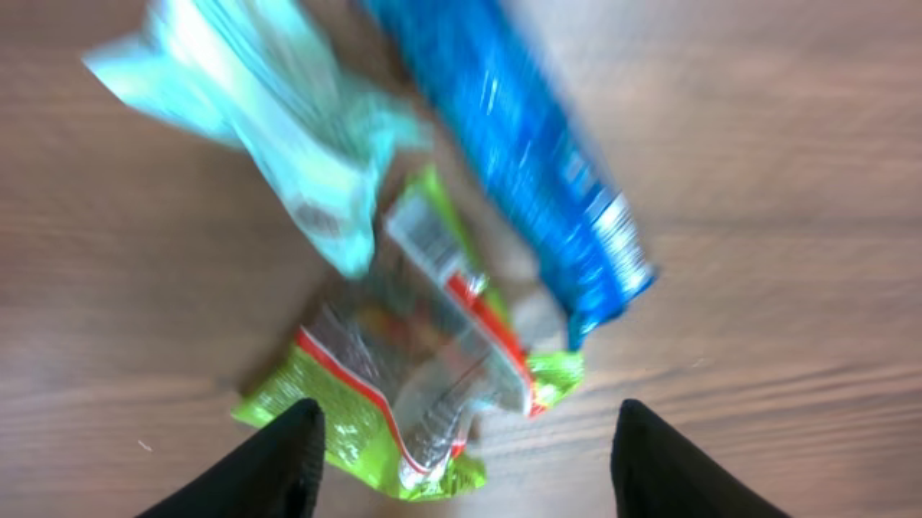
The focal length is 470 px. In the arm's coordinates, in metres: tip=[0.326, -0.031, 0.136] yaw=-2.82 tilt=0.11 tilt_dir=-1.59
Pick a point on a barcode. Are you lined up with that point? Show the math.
Barcode: pixel (418, 229)
Spot straight below the gripper: (452, 244)
Offset right in the picture ≈ -0.015 m
Offset up in the picture ≈ 0.006 m
Picture right, in the arm's axes = (cos(yaw), sin(yaw)) = (cos(-2.82), sin(-2.82)) = (-0.949, -0.316)
Picture up, in the arm's axes = (-sin(yaw), cos(yaw)) = (0.316, -0.949)
Move = offset right × picture right + offset up × picture up = -0.015 × (-0.949, -0.316) + 0.006 × (0.316, -0.949) = (0.016, -0.001) m
Goal = tip + move = (0.326, -0.031) + (0.016, -0.001) = (0.342, -0.032) m
Distance to move = √(0.016² + (-0.001)²) = 0.016 m
Lined up (within 0.02 m)? 0.016 < 0.02, so yes
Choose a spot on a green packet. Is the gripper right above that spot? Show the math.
Green packet: pixel (408, 360)
Spot straight below the gripper: (452, 244)
Offset right in the picture ≈ -0.019 m
Offset up in the picture ≈ -0.045 m
Picture right, in the arm's axes = (cos(yaw), sin(yaw)) = (cos(-2.82), sin(-2.82)) = (-0.949, -0.316)
Picture up, in the arm's axes = (-sin(yaw), cos(yaw)) = (0.316, -0.949)
Move = offset right × picture right + offset up × picture up = -0.019 × (-0.949, -0.316) + (-0.045) × (0.316, -0.949) = (0.004, 0.049) m
Goal = tip + move = (0.326, -0.031) + (0.004, 0.049) = (0.330, 0.018) m
Distance to move = √(0.004² + 0.049²) = 0.049 m
Lined up (within 0.02 m)? 0.049 ≥ 0.02, so no
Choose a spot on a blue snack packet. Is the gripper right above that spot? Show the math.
Blue snack packet: pixel (476, 71)
Spot straight below the gripper: (452, 244)
Offset right in the picture ≈ 0.008 m
Offset up in the picture ≈ 0.070 m
Picture right, in the arm's axes = (cos(yaw), sin(yaw)) = (cos(-2.82), sin(-2.82)) = (-0.949, -0.316)
Picture up, in the arm's axes = (-sin(yaw), cos(yaw)) = (0.316, -0.949)
Move = offset right × picture right + offset up × picture up = 0.008 × (-0.949, -0.316) + 0.070 × (0.316, -0.949) = (0.015, -0.069) m
Goal = tip + move = (0.326, -0.031) + (0.015, -0.069) = (0.341, -0.100) m
Distance to move = √(0.015² + (-0.069)²) = 0.071 m
Lined up (within 0.02 m)? 0.071 ≥ 0.02, so no
